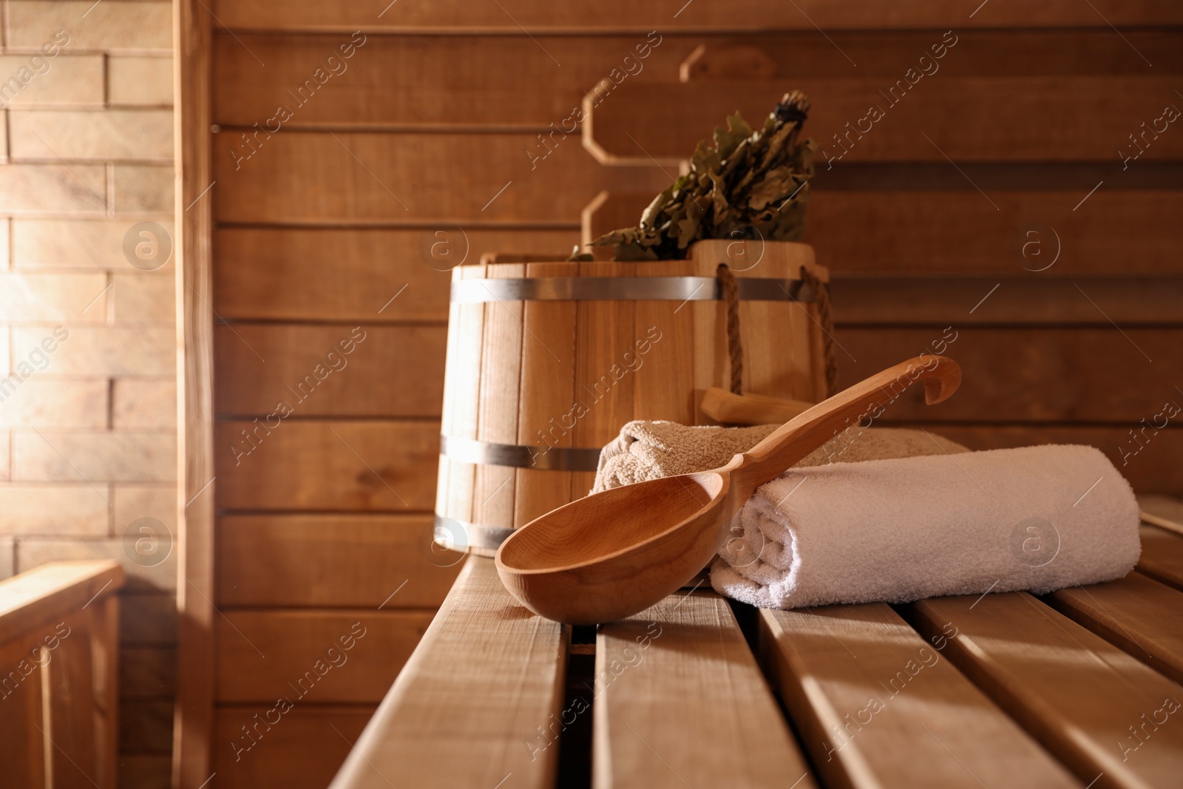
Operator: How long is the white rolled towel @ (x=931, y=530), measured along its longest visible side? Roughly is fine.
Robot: 29 cm.
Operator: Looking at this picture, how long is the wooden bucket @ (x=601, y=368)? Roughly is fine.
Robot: 34 cm.
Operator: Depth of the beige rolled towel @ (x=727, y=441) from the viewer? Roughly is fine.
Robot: 85 cm.
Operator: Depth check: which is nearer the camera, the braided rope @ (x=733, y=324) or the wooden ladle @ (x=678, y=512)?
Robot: The wooden ladle.
